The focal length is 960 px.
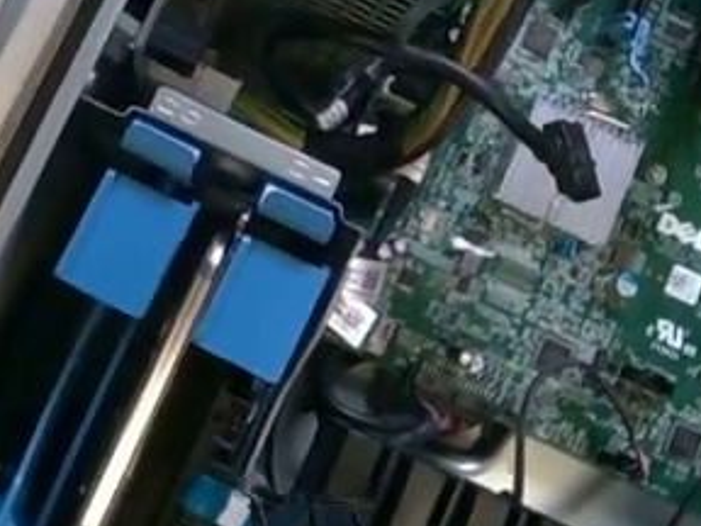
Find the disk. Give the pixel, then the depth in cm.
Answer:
[152, 417], 20.9 cm

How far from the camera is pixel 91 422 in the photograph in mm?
220

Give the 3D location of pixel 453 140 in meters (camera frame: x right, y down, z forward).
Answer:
(0.038, -0.046, 0.361)

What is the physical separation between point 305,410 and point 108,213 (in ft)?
0.534

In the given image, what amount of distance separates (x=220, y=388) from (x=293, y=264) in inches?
1.24

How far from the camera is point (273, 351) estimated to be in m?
0.209

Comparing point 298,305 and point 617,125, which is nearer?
point 298,305

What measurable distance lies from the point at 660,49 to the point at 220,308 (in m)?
0.244

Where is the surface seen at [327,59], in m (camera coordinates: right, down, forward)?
(-0.008, -0.068, 0.316)

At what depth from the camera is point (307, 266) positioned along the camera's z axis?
0.210m

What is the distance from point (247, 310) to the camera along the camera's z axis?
0.682 ft

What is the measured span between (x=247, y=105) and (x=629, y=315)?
0.181m

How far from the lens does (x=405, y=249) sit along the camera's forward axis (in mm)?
350

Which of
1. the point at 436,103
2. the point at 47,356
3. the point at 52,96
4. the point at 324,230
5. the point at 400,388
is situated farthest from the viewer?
the point at 400,388

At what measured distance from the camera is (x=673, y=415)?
37.8cm

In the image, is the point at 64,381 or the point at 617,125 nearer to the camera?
the point at 64,381

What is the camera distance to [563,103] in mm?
362

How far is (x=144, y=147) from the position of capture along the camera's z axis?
7.82 inches
